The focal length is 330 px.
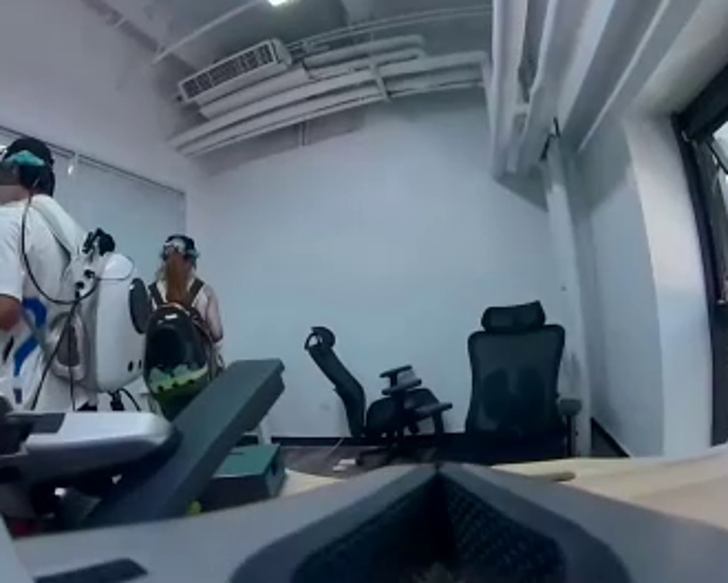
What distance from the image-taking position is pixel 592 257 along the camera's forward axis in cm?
170.2

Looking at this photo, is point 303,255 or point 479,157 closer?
point 479,157

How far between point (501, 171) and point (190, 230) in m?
2.725

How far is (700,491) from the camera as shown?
258mm

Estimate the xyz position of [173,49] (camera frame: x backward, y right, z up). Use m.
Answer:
(-1.977, -1.404, 1.660)

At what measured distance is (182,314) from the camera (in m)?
1.509

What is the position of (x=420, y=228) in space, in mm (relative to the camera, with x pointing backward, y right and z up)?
(-2408, 404, 467)

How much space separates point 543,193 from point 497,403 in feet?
5.145

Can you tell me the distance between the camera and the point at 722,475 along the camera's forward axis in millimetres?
260

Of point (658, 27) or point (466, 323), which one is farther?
point (466, 323)

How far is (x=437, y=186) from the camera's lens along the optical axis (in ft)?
7.818

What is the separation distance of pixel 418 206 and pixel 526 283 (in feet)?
3.205

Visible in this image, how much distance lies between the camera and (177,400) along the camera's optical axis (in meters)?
1.437

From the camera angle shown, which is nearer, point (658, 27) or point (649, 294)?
point (658, 27)

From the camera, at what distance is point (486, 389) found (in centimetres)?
148.9

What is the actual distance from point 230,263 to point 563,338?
8.843 feet

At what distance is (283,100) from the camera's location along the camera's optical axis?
2358 mm
